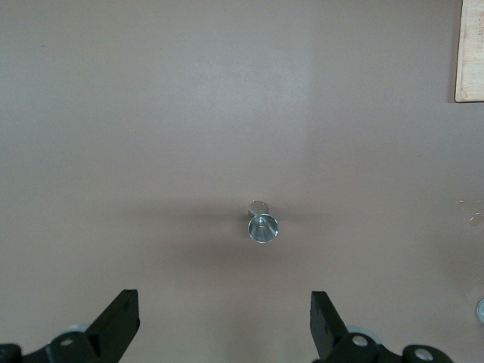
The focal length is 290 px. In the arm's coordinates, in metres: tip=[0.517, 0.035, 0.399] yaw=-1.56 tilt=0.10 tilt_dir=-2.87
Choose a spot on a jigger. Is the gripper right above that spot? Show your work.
Jigger: at (262, 224)
Spot straight below the gripper: (233, 178)
Error right in the image: about 0.046 m
Error up in the image: about -0.061 m
Image right, in the arm's axes = (cos(yaw), sin(yaw)) = (cos(-1.56), sin(-1.56)) = (0.011, -1.000)
Image up, in the arm's axes = (-sin(yaw), cos(yaw)) = (1.000, 0.011)
Move = error right * image right + error up * image up = 0.046 * (0.011, -1.000) + (-0.061) * (1.000, 0.011) = (-0.060, -0.047) m
Goal = tip + move = (0.517, 0.035) + (-0.060, -0.047) = (0.457, -0.012) m
Distance to move = sqrt((-0.060)^2 + (-0.047)^2) = 0.076 m
Lined up (within 0.02 m)? 0.076 >= 0.02, so no
